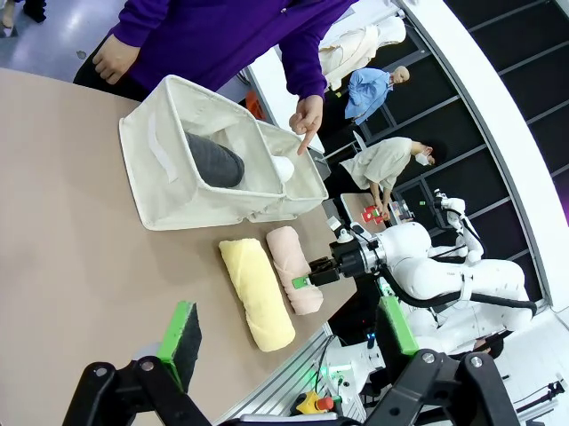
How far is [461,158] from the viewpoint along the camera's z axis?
138.00 inches

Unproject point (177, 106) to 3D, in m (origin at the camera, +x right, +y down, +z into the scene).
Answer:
(-0.193, -0.205, 0.542)

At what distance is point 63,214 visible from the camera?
14.09 inches

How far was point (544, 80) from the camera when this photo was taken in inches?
105.51

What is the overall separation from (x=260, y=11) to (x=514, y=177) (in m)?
3.718

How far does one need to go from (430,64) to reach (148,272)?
170.26 inches

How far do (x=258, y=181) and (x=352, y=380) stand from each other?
30.20 inches

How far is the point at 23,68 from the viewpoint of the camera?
1.105 meters

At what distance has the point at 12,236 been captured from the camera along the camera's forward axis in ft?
0.922

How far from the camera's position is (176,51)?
0.578m

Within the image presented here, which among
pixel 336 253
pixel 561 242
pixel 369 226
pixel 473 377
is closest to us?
pixel 473 377

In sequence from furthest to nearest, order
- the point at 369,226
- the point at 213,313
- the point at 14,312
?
1. the point at 369,226
2. the point at 213,313
3. the point at 14,312

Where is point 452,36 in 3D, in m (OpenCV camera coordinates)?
(2.155, -2.314, 3.247)

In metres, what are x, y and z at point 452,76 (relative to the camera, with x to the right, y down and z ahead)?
(2.119, -1.775, 3.382)

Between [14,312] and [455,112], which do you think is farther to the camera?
[455,112]

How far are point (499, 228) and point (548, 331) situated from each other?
145.3cm

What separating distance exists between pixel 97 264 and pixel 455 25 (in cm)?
452.3

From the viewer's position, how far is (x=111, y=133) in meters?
0.485

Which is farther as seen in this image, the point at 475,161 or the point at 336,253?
the point at 475,161

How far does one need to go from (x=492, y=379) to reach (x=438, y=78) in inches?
172.52

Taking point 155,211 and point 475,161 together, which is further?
point 475,161

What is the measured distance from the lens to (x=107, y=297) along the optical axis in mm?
370

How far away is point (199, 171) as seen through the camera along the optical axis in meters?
0.556
